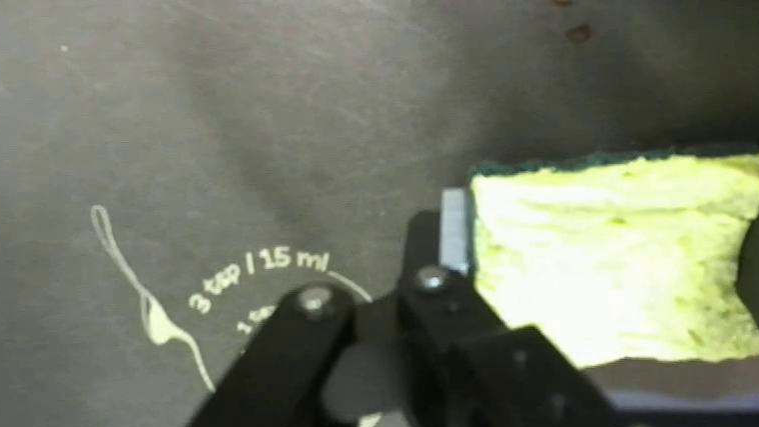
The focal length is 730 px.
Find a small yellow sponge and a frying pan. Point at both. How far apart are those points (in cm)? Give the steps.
Small yellow sponge: at (608, 240), depth ≈ 15.6 cm
Frying pan: at (147, 143), depth ≈ 18.1 cm
Offset across the image ≈ 11.1 cm
Depth offset = 18.1 − 15.6 = 2.5 cm
Total distance = √(offset across the image² + depth offset²) = √(11.1² + 2.5²) = 11.4 cm
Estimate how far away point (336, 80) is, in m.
0.17
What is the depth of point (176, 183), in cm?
18.4
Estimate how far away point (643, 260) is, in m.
0.16
